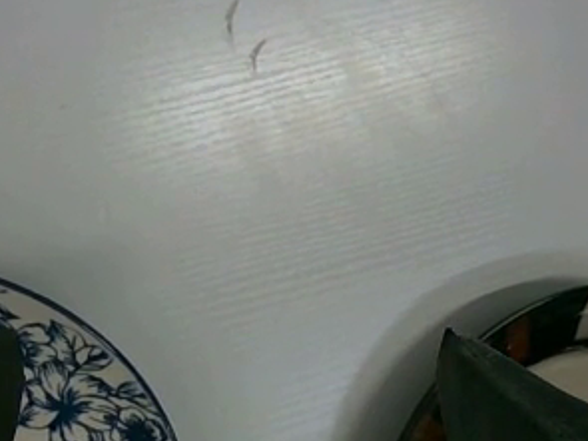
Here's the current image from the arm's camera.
**Question:** Please compare the surface at (120,288) and the surface at (501,288) and say which is nearer to the camera.
**Answer:** The surface at (120,288)

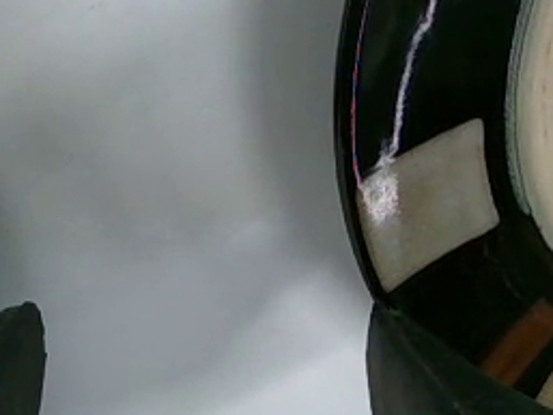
**Question:** Please compare the surface at (231,375) and the surface at (54,229) and say which is nearer to the camera.
**Answer:** The surface at (54,229)

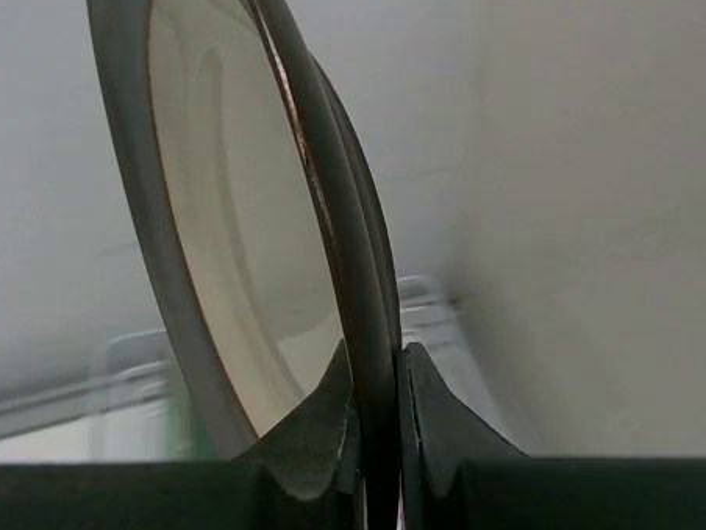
**Question:** Please compare the surface at (459,365) and the surface at (241,372) and say which is nearer to the camera.
**Answer:** The surface at (241,372)

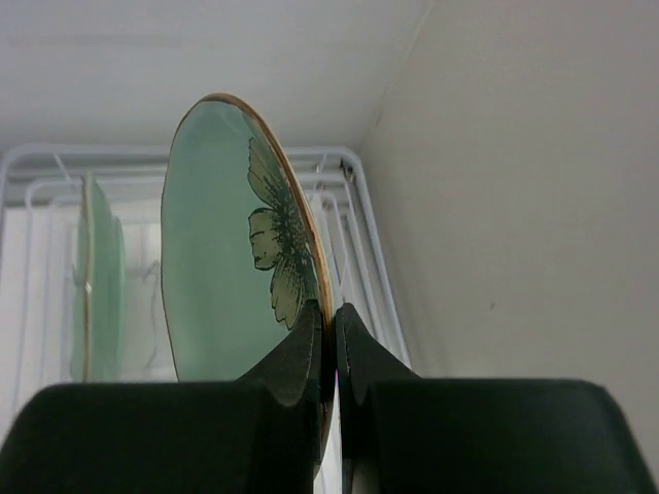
**Question:** Please compare the surface at (428,254) and the surface at (526,206) and say which is nearer to the camera.
**Answer:** The surface at (526,206)

